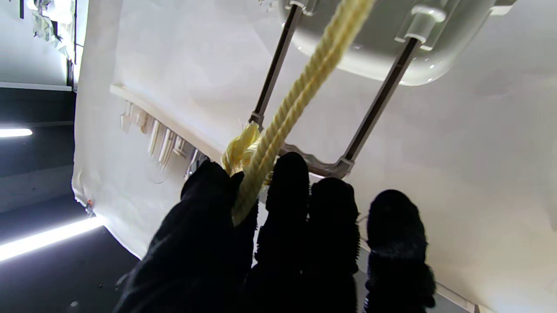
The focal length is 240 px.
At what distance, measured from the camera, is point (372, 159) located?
420 mm

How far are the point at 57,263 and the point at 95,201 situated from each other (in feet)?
4.844

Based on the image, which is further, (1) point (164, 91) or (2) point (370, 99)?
(1) point (164, 91)

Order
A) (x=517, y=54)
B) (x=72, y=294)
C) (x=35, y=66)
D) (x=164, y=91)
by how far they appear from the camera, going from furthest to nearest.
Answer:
(x=35, y=66), (x=72, y=294), (x=164, y=91), (x=517, y=54)

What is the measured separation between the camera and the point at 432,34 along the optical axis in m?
0.191

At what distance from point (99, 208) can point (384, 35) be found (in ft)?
3.264

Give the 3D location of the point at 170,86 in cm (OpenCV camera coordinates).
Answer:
(-27.1, -22.3, 64.5)

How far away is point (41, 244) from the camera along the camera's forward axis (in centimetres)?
156.3

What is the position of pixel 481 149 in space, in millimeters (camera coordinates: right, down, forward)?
(326, -30, 362)

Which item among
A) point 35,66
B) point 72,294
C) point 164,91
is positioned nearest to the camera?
point 164,91

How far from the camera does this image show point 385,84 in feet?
0.671

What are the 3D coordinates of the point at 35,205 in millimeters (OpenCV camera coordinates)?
(-2109, 333, 2103)

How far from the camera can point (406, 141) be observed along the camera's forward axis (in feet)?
1.291

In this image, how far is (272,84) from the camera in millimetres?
253

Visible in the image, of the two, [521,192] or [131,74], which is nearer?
[521,192]

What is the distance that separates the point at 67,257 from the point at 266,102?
2376 millimetres

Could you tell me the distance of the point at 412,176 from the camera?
396mm

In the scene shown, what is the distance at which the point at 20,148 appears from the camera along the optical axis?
2395 mm

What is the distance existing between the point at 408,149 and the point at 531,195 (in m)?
0.181

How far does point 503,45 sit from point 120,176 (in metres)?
0.954

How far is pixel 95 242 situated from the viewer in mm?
2066

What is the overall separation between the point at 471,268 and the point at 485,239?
0.052 metres

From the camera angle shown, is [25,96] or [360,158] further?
[25,96]
